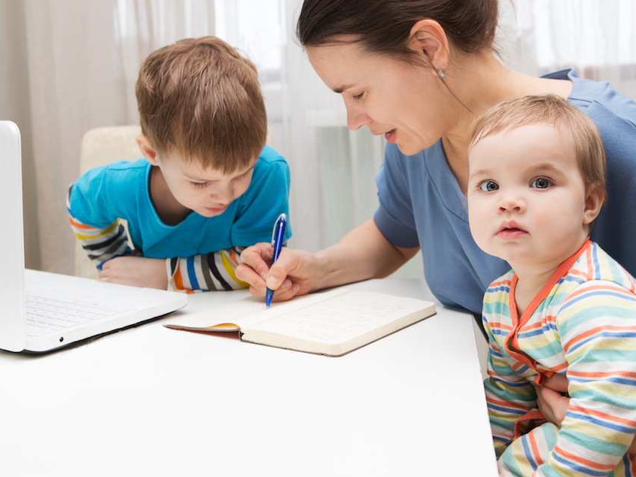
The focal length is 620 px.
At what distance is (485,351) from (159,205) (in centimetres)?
74

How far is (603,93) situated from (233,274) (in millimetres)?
731

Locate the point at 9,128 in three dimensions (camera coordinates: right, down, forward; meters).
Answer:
(-0.34, -0.12, 0.70)

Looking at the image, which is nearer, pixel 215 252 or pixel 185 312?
pixel 185 312

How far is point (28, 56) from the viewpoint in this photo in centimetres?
229

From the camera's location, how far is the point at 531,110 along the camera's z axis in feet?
2.34

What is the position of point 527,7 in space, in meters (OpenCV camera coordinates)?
(0.62, -0.69, 1.79)

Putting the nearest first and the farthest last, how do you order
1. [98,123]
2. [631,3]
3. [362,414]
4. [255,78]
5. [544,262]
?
[362,414] → [544,262] → [255,78] → [631,3] → [98,123]

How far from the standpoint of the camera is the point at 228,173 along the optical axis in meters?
1.11

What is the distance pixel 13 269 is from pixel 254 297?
436 millimetres

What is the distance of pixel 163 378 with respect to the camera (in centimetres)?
71

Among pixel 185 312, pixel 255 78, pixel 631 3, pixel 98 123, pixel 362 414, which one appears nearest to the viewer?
pixel 362 414

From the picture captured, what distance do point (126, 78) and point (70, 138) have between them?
31 centimetres

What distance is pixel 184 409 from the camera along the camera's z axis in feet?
2.02

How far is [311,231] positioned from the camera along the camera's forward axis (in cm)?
214

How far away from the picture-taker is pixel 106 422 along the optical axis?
0.59 meters

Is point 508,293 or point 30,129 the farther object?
point 30,129

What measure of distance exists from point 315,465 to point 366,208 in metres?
1.62

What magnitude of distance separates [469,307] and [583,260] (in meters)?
0.34

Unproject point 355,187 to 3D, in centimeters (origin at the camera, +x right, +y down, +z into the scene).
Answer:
(13, -17, 205)

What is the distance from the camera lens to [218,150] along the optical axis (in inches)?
42.4

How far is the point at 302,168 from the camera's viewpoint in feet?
6.90

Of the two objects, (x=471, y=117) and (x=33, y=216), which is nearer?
(x=471, y=117)
